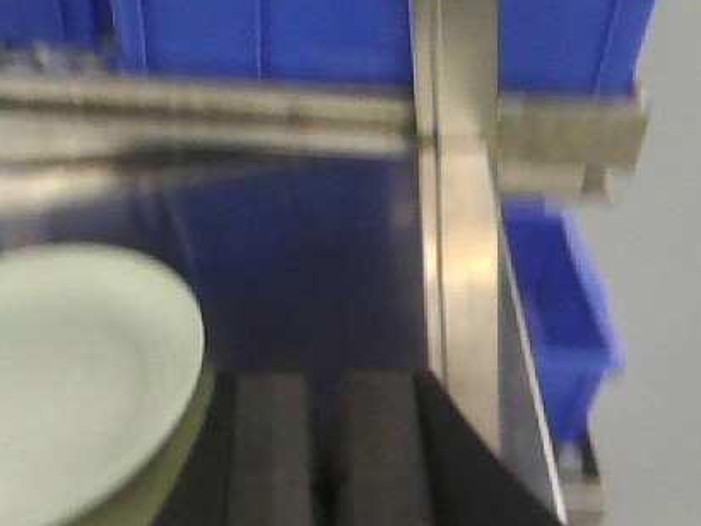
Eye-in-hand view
I'd like the distance from the camera to pixel (52,388).
Options: 27.9 inches | 12.3 inches | 18.5 inches | 42.1 inches
Answer:
18.5 inches
I'd like the distance from the camera to pixel (103,169).
Options: 27.0 inches | 16.2 inches
Answer:
27.0 inches
I'd like the distance from the camera to pixel (260,320).
Options: 9.2 inches | 20.2 inches
Answer:
20.2 inches
I'd like the distance from the camera to pixel (79,219).
Options: 40.8 inches | 24.4 inches
Answer:
24.4 inches
I'd like the distance from the camera to pixel (332,487).
Options: 2.2 inches | 6.7 inches | 3.8 inches | 11.8 inches
Answer:
3.8 inches
I'd like the distance from the camera to pixel (185,492).
Options: 6.0 inches | 15.4 inches | 3.7 inches | 9.6 inches
Answer:
3.7 inches
Distance of pixel (185,492) relative to pixel (260,320)?
Options: 9.3 inches | 16.5 inches | 52.7 inches | 29.5 inches
Answer:
16.5 inches
Let me check the distance from pixel (79,219) to pixel (587,304).
Options: 30.5 inches | 8.5 inches | 16.1 inches
Answer:
30.5 inches
